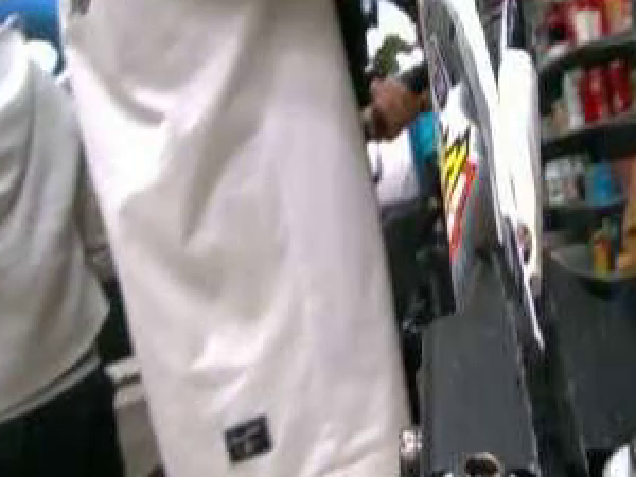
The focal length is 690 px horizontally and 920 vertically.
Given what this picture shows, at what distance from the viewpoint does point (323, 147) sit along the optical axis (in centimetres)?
73.7

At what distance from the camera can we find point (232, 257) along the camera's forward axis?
739 mm

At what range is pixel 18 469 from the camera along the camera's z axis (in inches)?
47.70

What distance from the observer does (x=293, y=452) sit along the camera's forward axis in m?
0.716

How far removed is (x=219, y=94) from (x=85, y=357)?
0.708 metres

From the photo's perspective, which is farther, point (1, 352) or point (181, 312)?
point (1, 352)

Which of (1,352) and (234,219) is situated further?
(1,352)

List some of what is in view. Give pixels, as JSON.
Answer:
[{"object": "glossy printed wrapper", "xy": [480, 115]}]

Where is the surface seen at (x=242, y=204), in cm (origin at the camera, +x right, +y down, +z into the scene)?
(-7.3, -2.5, 73.7)

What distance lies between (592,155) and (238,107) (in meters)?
2.267

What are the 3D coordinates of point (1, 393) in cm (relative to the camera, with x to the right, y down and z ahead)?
(-50.0, 19.0, 120.1)

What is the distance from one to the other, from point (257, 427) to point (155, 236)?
18.4 cm

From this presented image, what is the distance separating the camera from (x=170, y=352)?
0.763 metres

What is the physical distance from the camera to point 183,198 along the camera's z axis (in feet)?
2.453

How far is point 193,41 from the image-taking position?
0.737 metres

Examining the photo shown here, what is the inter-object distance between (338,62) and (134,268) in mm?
270

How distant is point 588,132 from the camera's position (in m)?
2.569
